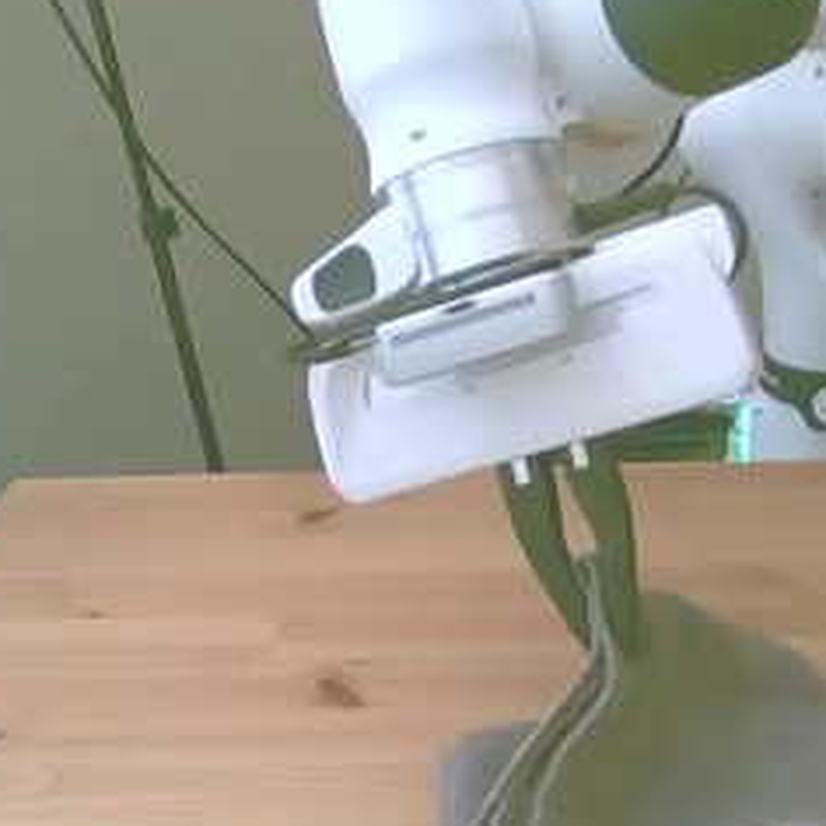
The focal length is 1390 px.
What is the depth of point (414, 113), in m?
0.571
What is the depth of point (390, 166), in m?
0.578
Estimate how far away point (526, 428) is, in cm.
60.5
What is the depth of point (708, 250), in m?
0.590
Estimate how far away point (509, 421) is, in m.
0.606
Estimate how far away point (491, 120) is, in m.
0.571
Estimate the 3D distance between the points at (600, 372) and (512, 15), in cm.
15.3
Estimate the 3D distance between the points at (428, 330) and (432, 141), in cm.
8.0
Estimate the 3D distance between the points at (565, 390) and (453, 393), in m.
0.051
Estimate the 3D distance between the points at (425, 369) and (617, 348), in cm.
8.8
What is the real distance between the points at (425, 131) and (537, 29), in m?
0.082
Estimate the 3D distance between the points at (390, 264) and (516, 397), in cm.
7.7
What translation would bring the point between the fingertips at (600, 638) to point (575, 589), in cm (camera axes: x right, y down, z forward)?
-1.1, -2.3, -1.3
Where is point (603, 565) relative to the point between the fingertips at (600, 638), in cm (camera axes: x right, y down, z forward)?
0.2, -3.3, -1.8
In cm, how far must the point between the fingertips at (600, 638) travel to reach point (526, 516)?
6.6
